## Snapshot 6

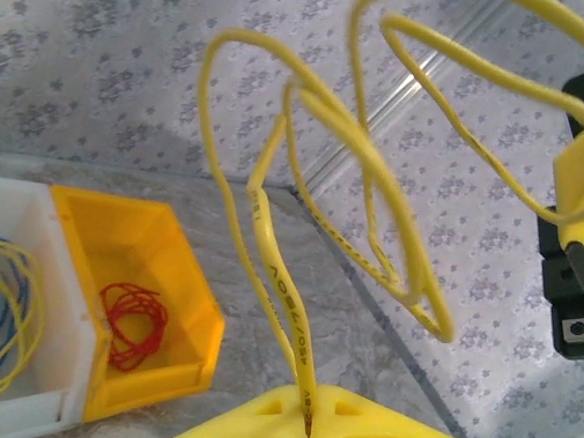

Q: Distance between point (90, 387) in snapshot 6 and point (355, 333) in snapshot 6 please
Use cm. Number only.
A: 46.7
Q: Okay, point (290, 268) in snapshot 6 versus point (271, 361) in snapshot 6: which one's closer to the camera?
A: point (271, 361) in snapshot 6
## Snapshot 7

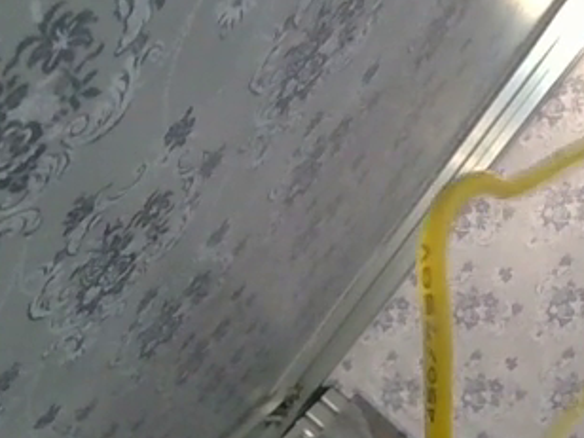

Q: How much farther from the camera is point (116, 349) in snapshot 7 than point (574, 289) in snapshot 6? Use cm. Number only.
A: 9.6
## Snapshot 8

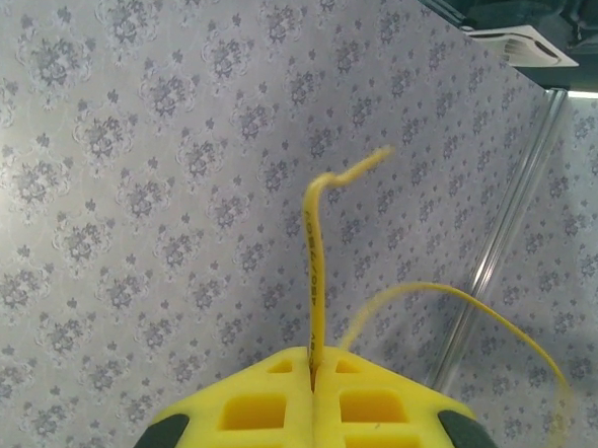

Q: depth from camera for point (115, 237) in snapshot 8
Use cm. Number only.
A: 49.8
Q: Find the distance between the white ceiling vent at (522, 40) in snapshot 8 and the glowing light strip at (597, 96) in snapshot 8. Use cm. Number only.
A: 294.9
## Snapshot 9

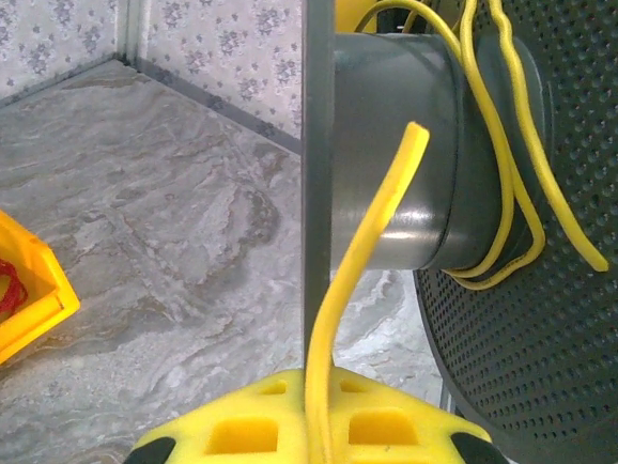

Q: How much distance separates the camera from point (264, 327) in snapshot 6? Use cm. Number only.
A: 56.1
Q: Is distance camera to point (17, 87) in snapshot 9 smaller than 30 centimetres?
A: Nope
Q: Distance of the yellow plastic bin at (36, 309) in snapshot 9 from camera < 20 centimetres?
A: Nope
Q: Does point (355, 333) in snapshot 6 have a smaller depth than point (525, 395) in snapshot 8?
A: Yep
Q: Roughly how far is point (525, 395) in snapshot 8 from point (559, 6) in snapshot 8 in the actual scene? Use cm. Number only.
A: 328.5
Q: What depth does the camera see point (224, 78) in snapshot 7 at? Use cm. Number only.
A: 20.2
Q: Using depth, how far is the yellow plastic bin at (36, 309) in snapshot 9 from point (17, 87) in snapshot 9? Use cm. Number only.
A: 42.6
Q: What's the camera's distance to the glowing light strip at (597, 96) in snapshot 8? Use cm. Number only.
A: 78.6
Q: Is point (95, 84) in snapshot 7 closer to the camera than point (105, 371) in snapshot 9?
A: Yep
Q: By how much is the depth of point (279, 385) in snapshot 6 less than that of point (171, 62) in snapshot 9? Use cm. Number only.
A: 30.5
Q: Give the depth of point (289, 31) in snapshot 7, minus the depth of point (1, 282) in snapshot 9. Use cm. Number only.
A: -20.3
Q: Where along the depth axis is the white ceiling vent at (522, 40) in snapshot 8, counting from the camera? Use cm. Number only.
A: 317.0
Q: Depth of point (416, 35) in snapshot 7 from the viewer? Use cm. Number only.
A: 30.8
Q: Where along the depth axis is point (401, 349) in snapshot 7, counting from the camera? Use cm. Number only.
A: 70.9
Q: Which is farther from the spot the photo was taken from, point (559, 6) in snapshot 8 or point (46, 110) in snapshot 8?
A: point (559, 6) in snapshot 8
